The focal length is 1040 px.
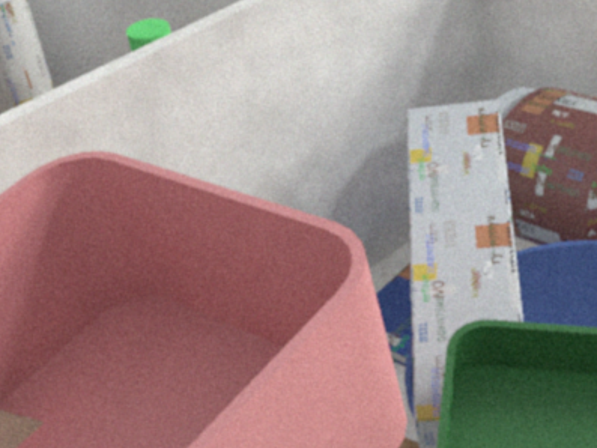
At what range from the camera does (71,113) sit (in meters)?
0.495

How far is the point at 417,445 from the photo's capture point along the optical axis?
0.543 m

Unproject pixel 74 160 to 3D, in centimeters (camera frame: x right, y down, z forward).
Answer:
(-8.5, -2.4, 39.9)

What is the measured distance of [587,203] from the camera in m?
0.526

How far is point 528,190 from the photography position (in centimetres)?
55.5

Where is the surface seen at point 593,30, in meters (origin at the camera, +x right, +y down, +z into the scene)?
(0.175, -0.114, 0.617)

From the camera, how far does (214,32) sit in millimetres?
534

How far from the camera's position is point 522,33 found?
0.661 meters

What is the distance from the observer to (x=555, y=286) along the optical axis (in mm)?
530

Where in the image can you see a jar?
(590, 167)

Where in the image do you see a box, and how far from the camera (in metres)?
(456, 241), 0.471 metres

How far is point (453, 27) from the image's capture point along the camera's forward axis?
0.662 metres
